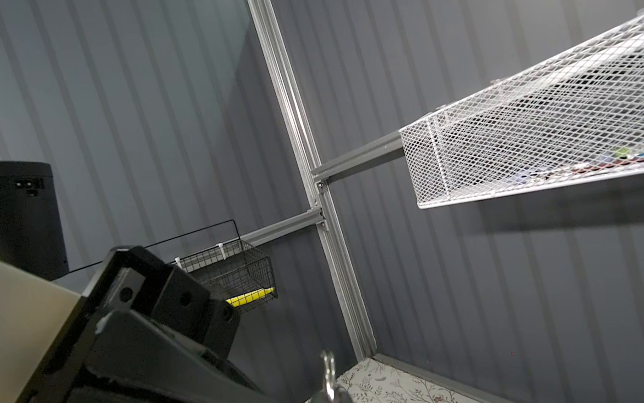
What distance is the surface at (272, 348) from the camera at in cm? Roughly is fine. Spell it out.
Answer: Seventy-nine centimetres.
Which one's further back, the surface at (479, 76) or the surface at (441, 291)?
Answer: The surface at (441, 291).
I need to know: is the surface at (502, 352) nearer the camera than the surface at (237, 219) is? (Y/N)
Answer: Y.
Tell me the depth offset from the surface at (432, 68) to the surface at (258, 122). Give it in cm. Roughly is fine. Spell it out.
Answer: Thirty-two centimetres.
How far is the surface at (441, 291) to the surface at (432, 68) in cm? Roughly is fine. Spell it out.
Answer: Thirty-eight centimetres.
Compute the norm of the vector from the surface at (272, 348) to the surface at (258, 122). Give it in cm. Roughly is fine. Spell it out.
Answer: Fifty-two centimetres.
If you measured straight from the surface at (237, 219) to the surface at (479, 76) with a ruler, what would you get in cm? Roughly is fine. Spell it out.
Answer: Fifty-seven centimetres.
